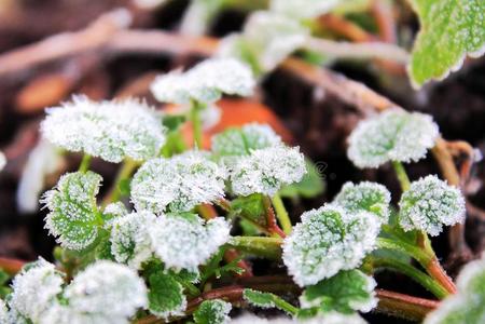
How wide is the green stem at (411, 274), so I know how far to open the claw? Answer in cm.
Approx. 0.2 cm.
